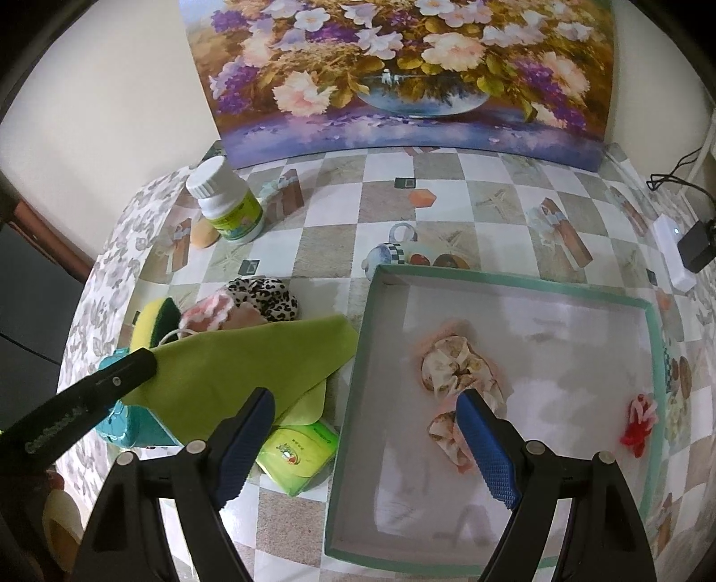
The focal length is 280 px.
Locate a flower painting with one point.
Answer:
(403,67)

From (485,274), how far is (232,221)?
255 mm

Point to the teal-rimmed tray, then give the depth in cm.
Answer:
[506, 280], 20.4 cm

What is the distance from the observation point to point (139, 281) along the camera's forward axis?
0.284 metres

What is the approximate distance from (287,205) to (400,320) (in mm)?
207

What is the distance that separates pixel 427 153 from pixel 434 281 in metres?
0.208

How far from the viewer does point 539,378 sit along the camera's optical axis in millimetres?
188

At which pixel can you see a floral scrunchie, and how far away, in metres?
(457, 363), 0.181 metres

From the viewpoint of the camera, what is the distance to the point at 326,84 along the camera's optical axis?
0.853ft

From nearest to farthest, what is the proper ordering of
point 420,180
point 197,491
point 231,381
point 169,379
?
point 197,491
point 169,379
point 231,381
point 420,180

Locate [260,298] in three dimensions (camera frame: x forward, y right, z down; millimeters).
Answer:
(231, -91, -15)

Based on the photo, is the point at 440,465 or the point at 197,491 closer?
the point at 197,491

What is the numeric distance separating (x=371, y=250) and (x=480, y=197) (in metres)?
0.142

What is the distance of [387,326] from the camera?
0.228 meters

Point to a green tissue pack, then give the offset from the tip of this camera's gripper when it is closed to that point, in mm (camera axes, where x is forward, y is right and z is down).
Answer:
[300,457], offset (49, -47, 67)

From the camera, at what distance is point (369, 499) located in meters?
0.176

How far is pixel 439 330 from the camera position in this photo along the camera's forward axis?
8.52 inches

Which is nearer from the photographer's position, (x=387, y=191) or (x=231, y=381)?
(x=231, y=381)

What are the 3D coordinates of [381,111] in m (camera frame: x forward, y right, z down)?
(0.288, 0.025, -0.267)

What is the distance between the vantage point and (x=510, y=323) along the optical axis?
0.209m

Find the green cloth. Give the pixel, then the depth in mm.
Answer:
(251, 358), 179 mm

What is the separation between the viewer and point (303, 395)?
20.2 cm
